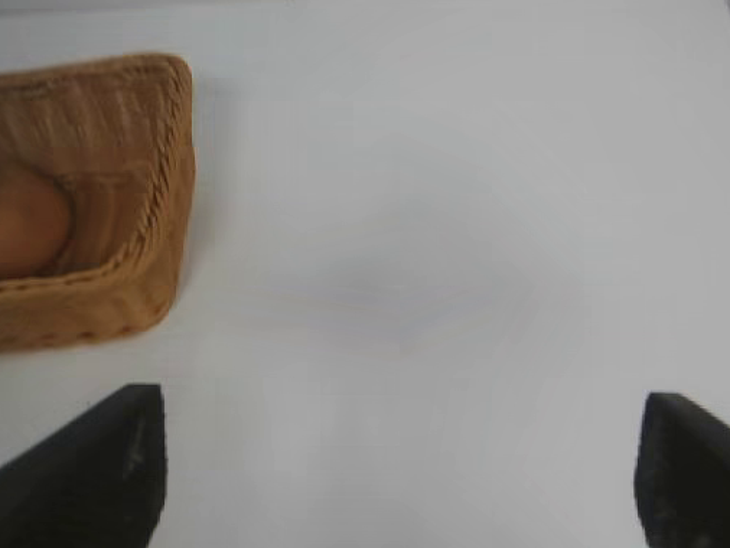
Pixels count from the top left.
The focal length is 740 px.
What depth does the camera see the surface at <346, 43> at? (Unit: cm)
I'd estimate 60.3 centimetres.

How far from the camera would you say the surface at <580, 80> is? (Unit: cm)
The depth is 54.2 centimetres.

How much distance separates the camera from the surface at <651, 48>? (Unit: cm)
Maybe 55.7 centimetres.

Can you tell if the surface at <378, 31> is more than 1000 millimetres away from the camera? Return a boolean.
false

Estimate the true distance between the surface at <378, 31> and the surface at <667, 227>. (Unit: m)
0.297 metres

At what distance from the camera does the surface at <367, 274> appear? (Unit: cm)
The depth is 44.9 centimetres.

